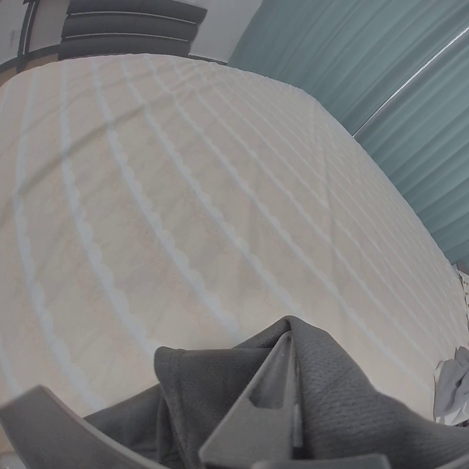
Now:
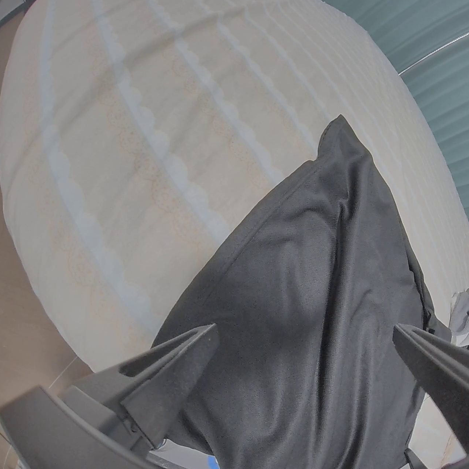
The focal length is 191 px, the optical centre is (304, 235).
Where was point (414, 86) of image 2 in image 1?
[370, 142]
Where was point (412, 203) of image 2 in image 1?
[348, 284]
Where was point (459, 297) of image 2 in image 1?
[444, 367]
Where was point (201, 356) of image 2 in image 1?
on the gripper
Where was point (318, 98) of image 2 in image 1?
[200, 191]
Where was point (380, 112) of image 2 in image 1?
[304, 184]
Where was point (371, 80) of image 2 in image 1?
[301, 150]
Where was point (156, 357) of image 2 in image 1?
on the gripper
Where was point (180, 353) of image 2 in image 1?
on the gripper
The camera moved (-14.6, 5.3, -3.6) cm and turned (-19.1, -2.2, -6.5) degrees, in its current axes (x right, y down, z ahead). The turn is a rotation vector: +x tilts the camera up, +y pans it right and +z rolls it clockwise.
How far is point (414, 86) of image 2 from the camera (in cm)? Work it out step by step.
Match in image 1: (370, 142)
Lens distortion: too large to triangulate
Estimated depth ≈ 104.8 cm
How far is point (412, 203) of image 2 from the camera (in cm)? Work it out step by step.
Match in image 1: (348, 284)
Lens distortion: too large to triangulate
Estimated depth ≈ 37.8 cm
